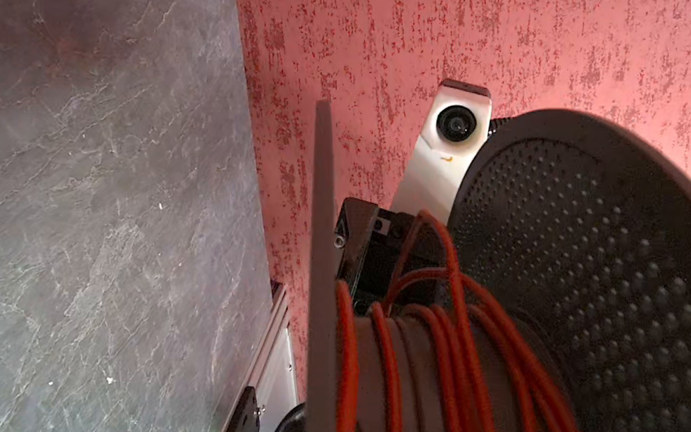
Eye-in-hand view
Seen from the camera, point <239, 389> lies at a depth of 62.6 centimeters.
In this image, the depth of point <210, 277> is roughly 53.5 centimeters.
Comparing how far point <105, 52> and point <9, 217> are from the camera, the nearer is point <9, 217>.
